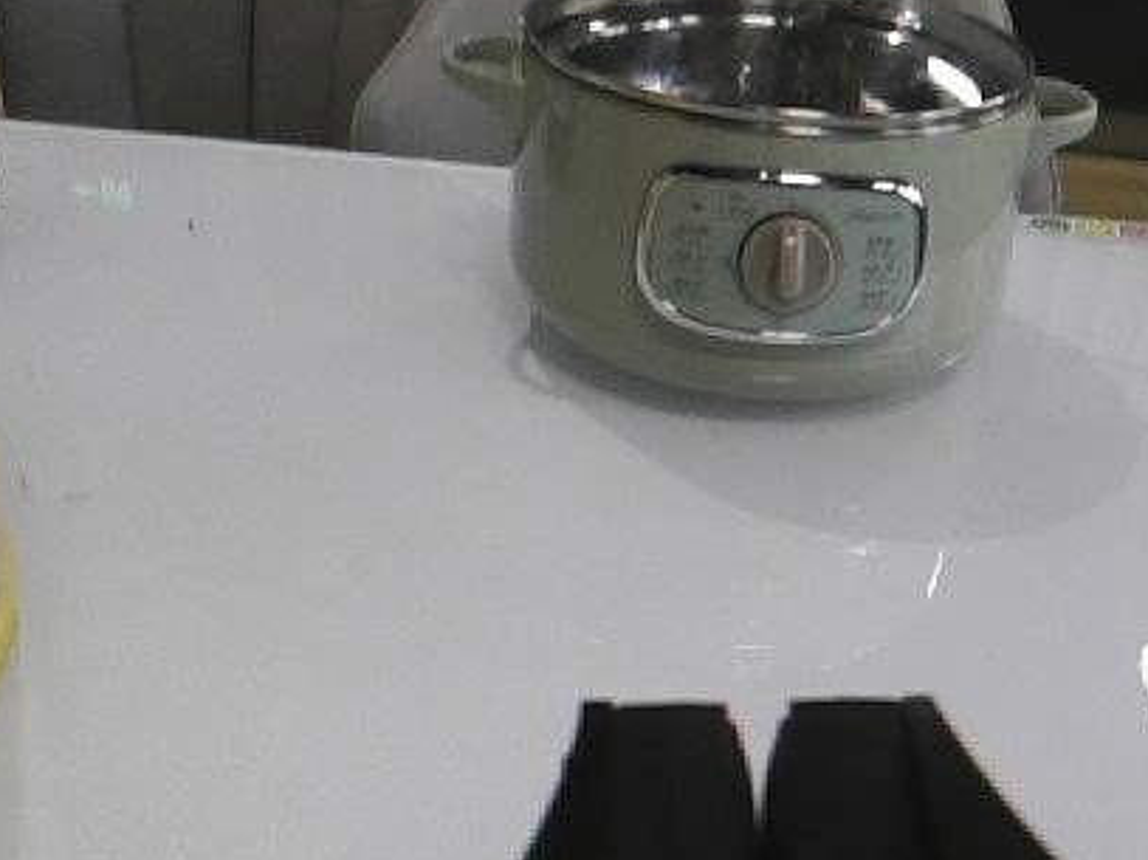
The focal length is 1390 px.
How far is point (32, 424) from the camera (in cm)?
56.9
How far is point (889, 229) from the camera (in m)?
0.57
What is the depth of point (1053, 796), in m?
0.43
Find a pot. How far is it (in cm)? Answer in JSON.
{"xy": [774, 150], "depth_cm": 55.2}
